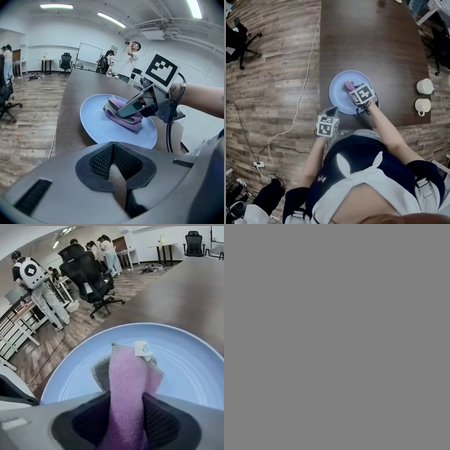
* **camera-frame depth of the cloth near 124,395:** 8.8 cm
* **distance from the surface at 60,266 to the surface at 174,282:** 152.1 cm
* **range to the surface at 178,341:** 12.5 cm
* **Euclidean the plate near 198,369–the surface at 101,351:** 15.0 cm
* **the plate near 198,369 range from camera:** 9.7 cm
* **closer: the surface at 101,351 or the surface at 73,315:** the surface at 101,351
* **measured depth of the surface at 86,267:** 117.5 cm
